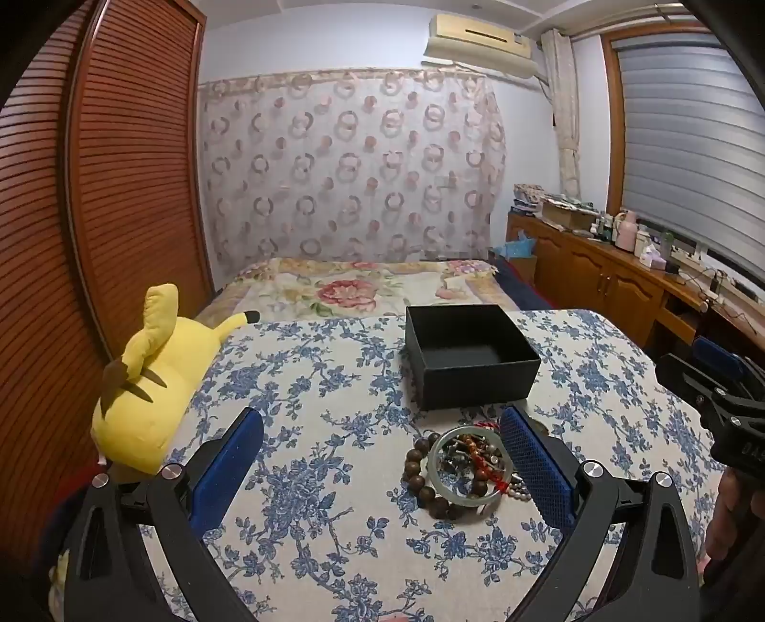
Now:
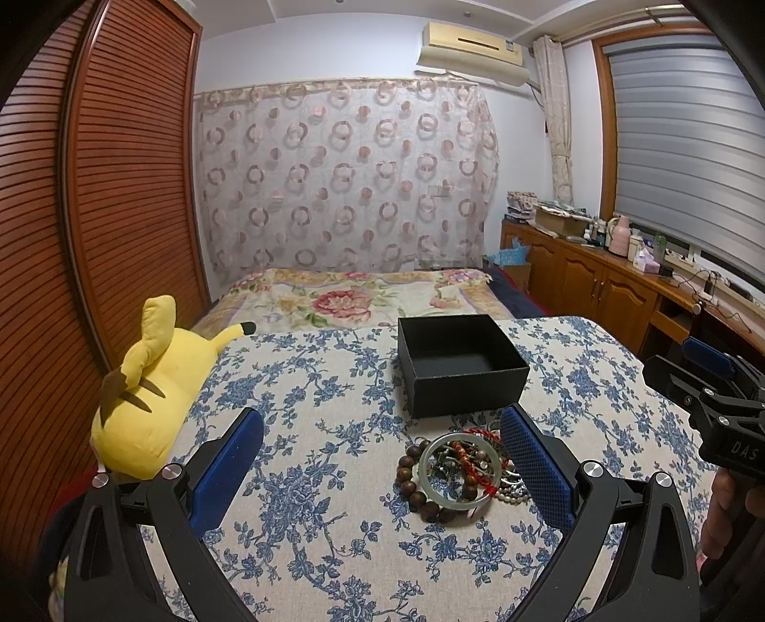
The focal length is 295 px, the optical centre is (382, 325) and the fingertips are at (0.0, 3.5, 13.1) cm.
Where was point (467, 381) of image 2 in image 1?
[478, 372]
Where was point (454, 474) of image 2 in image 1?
[464, 469]
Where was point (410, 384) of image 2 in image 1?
[419, 375]
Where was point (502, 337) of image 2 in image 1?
[512, 328]
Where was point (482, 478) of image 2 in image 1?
[493, 473]
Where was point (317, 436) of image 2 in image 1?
[322, 428]
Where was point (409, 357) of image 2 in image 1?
[418, 346]
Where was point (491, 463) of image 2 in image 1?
[502, 458]
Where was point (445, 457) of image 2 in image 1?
[455, 451]
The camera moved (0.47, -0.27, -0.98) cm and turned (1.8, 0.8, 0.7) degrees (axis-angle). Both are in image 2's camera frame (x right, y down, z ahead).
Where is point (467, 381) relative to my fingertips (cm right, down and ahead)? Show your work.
Same point in image 1: (478, 372)
Lens distortion: small
With the camera's turn undone = (478, 372) rotated by (-1.8, -0.8, -0.7) degrees = (475, 380)
Disparity in x = 475 − 467 = 8 px, too small to triangulate
Depth by eye ≈ 28.2 cm
Right of the camera ≈ 8.5 cm
Down from the camera ≈ 5.6 cm
From the fingertips = (right, down, depth) − fingertips = (8.5, 5.6, 28.2) − (0.0, 3.5, 13.1) = (8.5, 2.1, 15.1) cm
Between the fingers? no
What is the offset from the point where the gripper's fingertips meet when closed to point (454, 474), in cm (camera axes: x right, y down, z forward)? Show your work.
Same point in image 1: (464, 469)
Lens distortion: too large to triangulate
Depth by eye ≈ 23.8 cm
Right of the camera ≈ 6.6 cm
Down from the camera ≈ 13.5 cm
From the fingertips = (right, down, depth) − fingertips = (6.6, 13.5, 23.8) − (0.0, 3.5, 13.1) = (6.6, 10.0, 10.7) cm
Between the fingers? no
